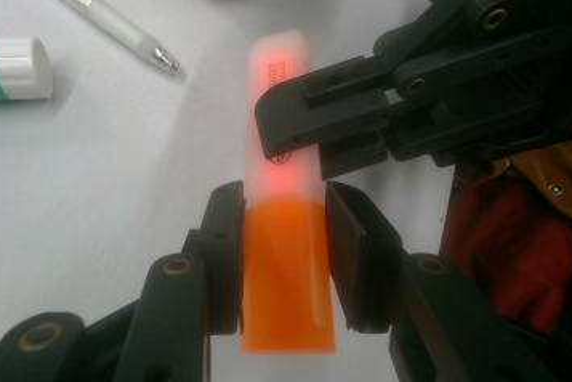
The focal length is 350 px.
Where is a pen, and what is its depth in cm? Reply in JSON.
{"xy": [153, 48], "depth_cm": 16.8}
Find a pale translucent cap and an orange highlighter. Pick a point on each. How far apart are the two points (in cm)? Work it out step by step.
Pale translucent cap: pixel (23, 73), depth ≈ 13.9 cm
Orange highlighter: pixel (287, 310), depth ≈ 7.9 cm
Offset in the image plane ≈ 12.5 cm
Depth offset = 13.9 - 7.9 = 6.0 cm
Distance = √(offset in the image plane² + depth offset²) = √(12.5² + 6.0²) = 13.9 cm
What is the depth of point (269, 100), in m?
0.092
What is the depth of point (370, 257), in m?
0.072
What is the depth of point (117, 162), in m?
0.158
